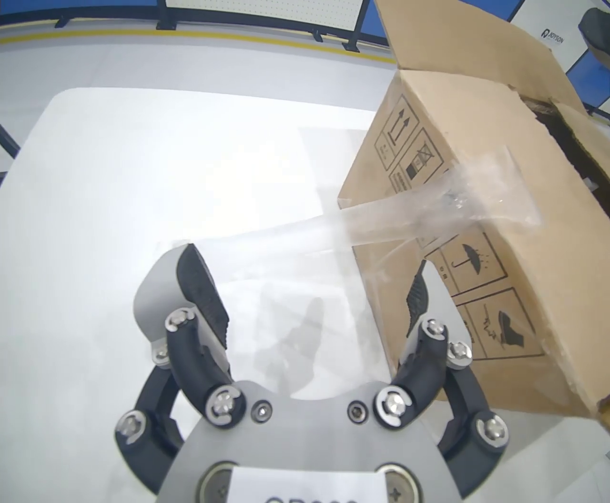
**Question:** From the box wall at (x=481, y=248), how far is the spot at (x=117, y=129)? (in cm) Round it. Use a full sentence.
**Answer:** The Euclidean distance from the box wall at (x=481, y=248) to the spot at (x=117, y=129) measures 42 cm.

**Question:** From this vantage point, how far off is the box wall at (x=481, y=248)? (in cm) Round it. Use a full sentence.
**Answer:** Seen from the camera, the box wall at (x=481, y=248) lies at a depth of 12 cm.

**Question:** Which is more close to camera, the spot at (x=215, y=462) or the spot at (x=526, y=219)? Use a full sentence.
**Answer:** Between the spot at (x=215, y=462) and the spot at (x=526, y=219), the one more in the foreground is the spot at (x=215, y=462).

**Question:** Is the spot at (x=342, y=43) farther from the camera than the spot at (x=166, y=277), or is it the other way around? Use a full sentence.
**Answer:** From the camera's viewpoint, the farther of the spot at (x=342, y=43) and the spot at (x=166, y=277) is the spot at (x=342, y=43).

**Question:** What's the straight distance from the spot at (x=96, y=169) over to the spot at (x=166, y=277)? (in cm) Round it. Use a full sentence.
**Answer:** From the spot at (x=96, y=169) to the spot at (x=166, y=277) it is 28 cm.

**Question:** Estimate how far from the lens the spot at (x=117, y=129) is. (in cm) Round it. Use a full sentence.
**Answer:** Seen from the camera, the spot at (x=117, y=129) lies at a depth of 29 cm.

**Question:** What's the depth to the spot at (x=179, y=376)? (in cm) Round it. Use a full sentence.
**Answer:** The z-distance from the camera to the spot at (x=179, y=376) is 7 cm.

